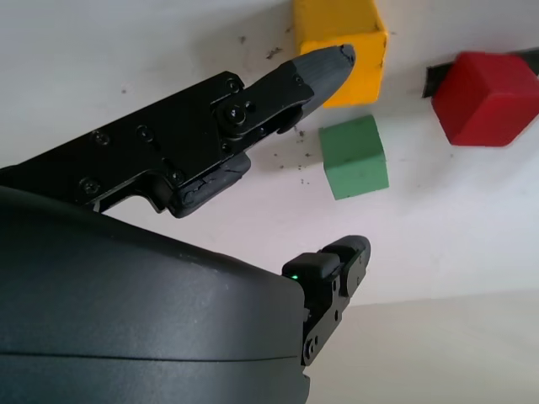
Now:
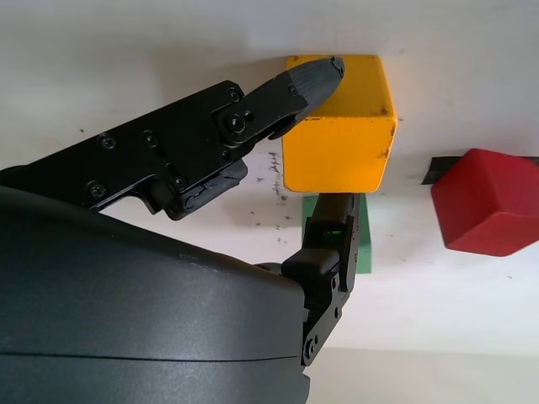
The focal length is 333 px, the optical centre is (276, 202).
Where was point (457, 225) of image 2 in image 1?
[458, 121]
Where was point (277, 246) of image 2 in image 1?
[301, 188]
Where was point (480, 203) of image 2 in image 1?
[474, 94]
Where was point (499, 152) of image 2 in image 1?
[487, 51]
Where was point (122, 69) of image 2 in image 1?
[154, 25]
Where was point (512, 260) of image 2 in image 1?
[521, 170]
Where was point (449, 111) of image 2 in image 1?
[435, 17]
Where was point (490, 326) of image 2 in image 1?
[515, 253]
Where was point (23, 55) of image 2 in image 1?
[74, 27]
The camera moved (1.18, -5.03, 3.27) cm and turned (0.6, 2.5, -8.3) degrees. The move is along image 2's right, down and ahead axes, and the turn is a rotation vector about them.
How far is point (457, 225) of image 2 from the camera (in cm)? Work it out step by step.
Same point in image 1: (458, 121)
Lens distortion: small
With the camera's turn undone = (458, 121) rotated by (-0.6, -2.5, 8.3) degrees = (448, 152)
Parallax in y = 152 - 225 = -73 px
Pixels from centre = 152 - 202 = -50 px
Depth = (focal length · move down - pixels from centre · move ahead) / parallax = (333 · (-5.03) - (-50) · 3.27) / (-73) = (-1674.99 - (-163.5)) / (-73) = -1511.49 / (-73) = 20.7 cm
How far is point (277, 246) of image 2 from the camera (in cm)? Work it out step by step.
Same point in image 1: (301, 188)
Lens distortion: small
With the camera's turn undone = (301, 188) rotated by (-0.6, -2.5, 8.3) degrees = (288, 194)
Parallax in y = 194 - 246 = -52 px
Pixels from centre = 194 - 202 = -8 px
Depth = (focal length · move down - pixels from centre · move ahead) / parallax = (333 · (-5.03) - (-8) · 3.27) / (-52) = (-1674.99 - (-26.16)) / (-52) = -1648.83 / (-52) = 31.7 cm
